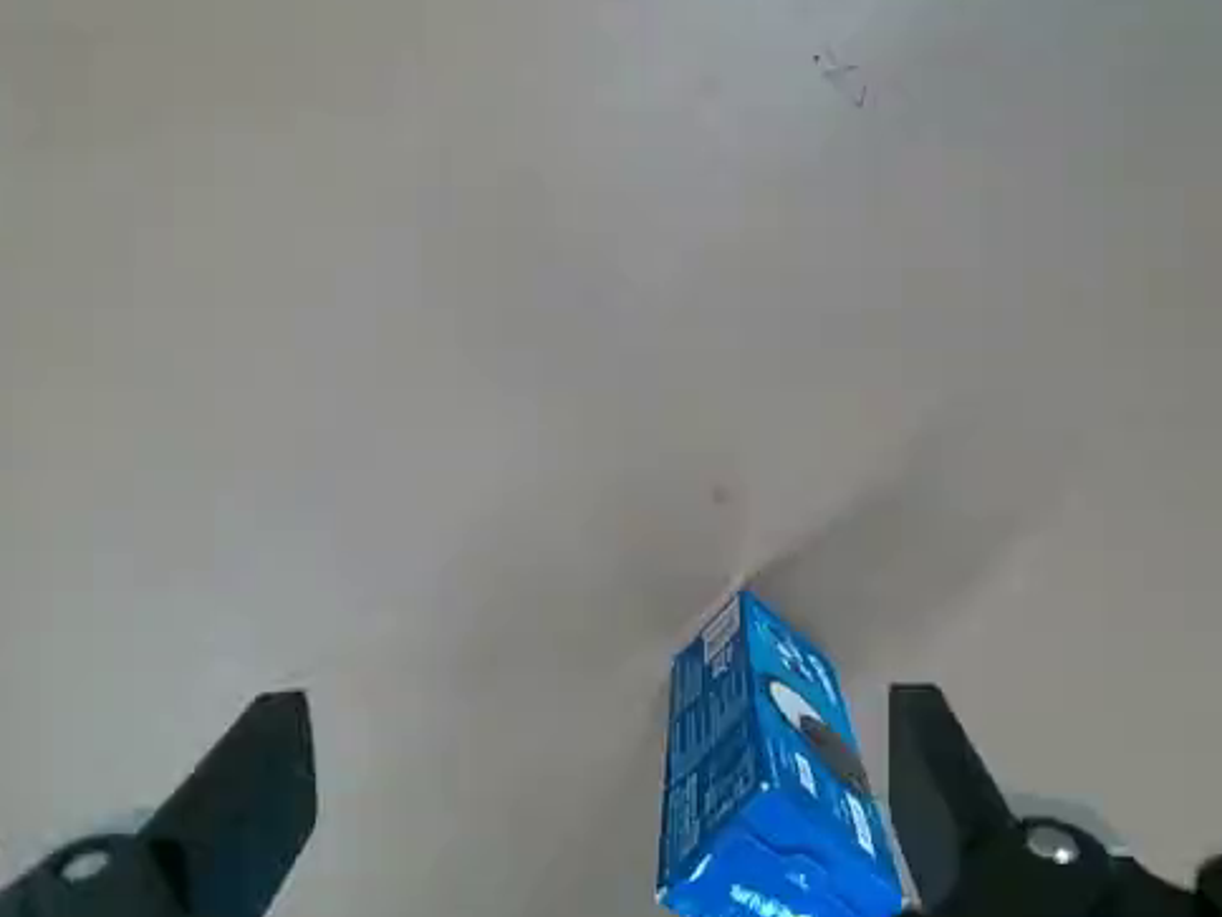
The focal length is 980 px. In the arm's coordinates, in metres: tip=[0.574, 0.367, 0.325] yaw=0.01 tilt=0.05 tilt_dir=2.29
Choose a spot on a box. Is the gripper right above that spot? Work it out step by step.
Box: at (773, 847)
Going straight down, the gripper lands at: (666, 412)
Error right in the image ≈ 0.038 m
Error up in the image ≈ -0.111 m
Image right, in the arm's axes = (cos(yaw), sin(yaw)) = (cos(0.01), sin(0.01)) = (1.000, 0.010)
Image up, in the arm's axes = (-sin(yaw), cos(yaw)) = (-0.010, 1.000)
Move = error right × image right + error up × image up = 0.038 × (1.000, 0.010) + (-0.111) × (-0.010, 1.000) = (0.039, -0.111) m
New position = tip + move = (0.574, 0.367) + (0.039, -0.111) = (0.613, 0.256) m
Distance to move = √(0.039² + (-0.111)²) = 0.118 m
Lined up (within 0.02 m)? 0.118 ≥ 0.02, so no
